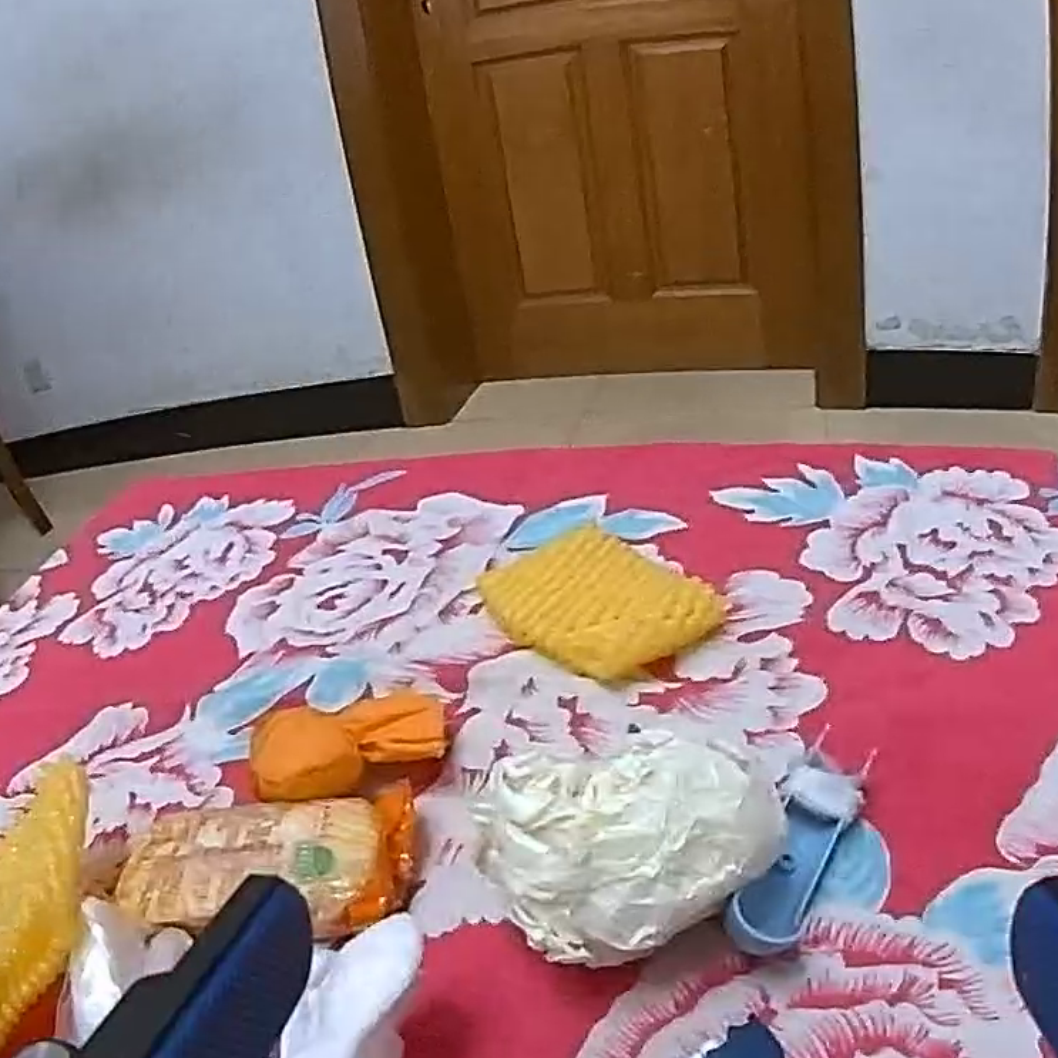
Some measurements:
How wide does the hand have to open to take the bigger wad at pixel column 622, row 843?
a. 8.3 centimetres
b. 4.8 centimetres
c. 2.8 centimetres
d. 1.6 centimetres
b
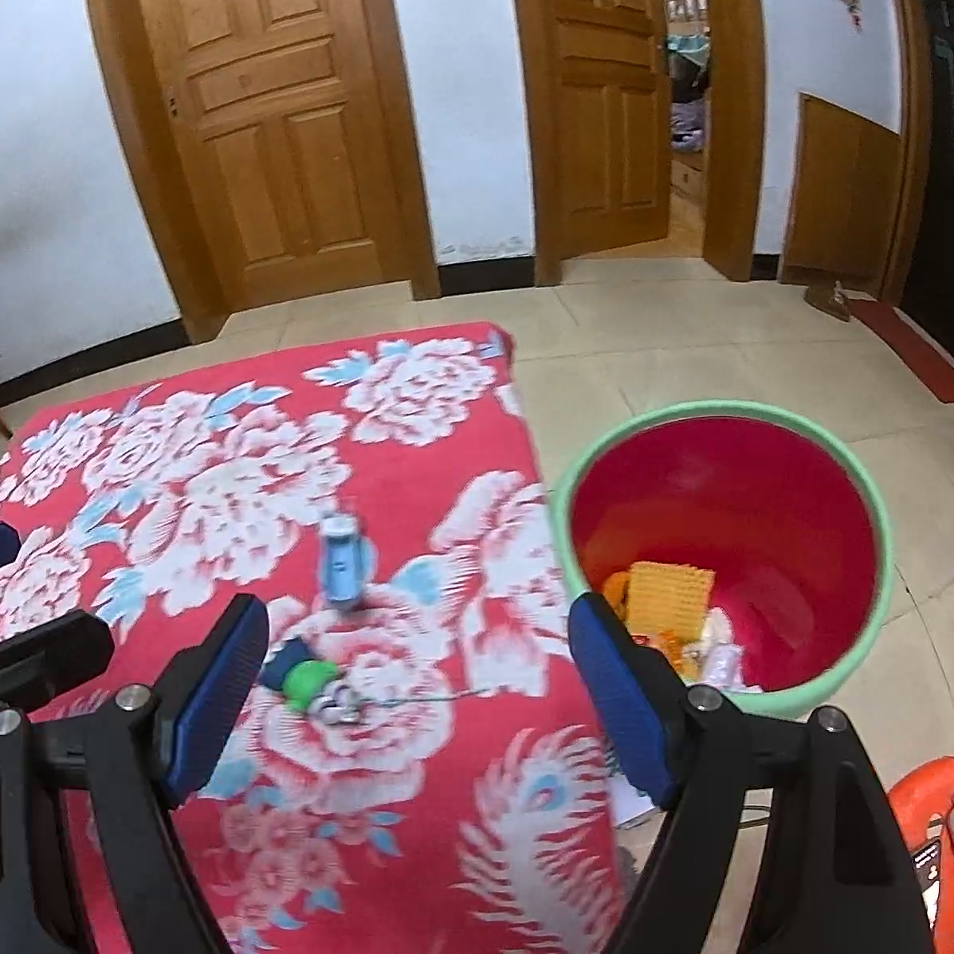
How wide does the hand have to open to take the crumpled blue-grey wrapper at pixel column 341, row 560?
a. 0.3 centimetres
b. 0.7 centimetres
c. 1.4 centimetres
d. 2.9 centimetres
d
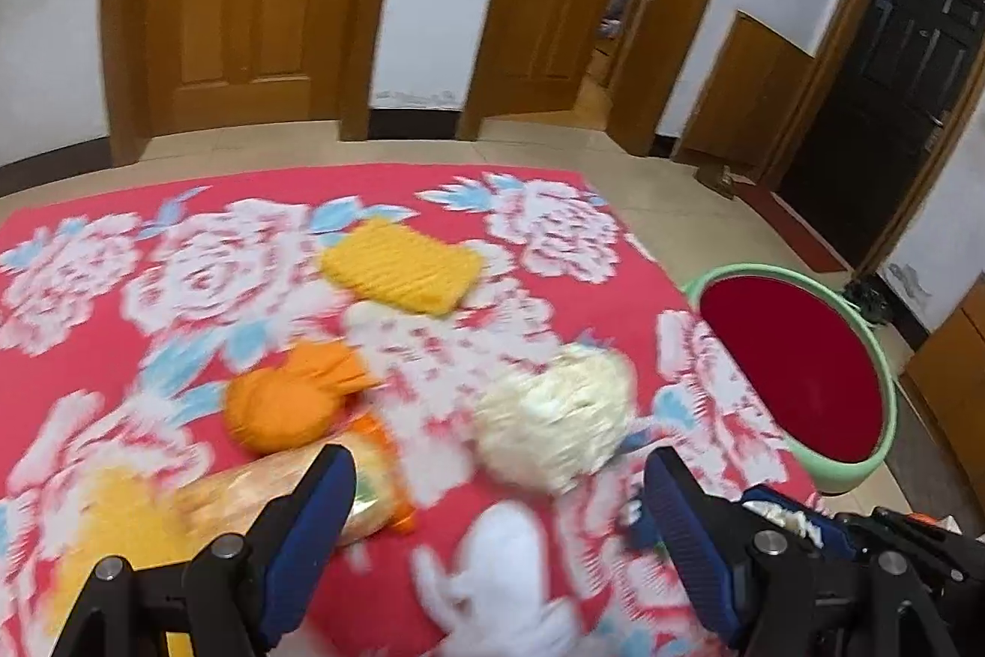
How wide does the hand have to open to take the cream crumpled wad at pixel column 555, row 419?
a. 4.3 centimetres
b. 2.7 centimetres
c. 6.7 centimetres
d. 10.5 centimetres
a
